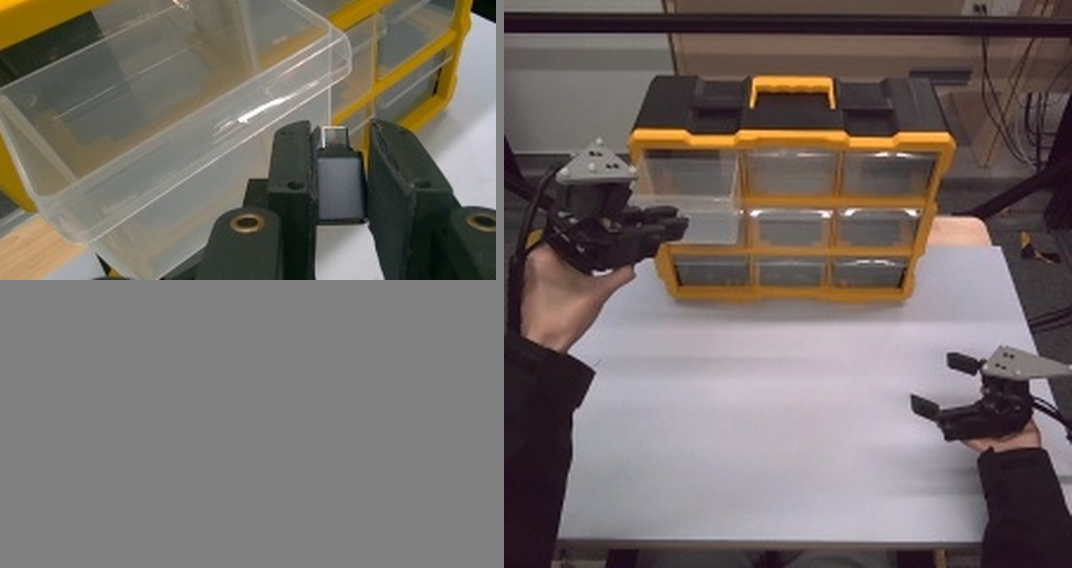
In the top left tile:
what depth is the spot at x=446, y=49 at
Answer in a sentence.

I'd say 0.411 m.

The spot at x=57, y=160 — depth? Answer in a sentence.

That's 0.185 m.

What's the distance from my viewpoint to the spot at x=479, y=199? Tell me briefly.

Somewhere near 0.411 m.

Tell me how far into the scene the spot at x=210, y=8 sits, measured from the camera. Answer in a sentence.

The depth is 0.200 m.

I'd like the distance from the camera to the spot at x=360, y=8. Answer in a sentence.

I'd say 0.300 m.

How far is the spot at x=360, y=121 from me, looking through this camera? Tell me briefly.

Somewhere near 0.381 m.

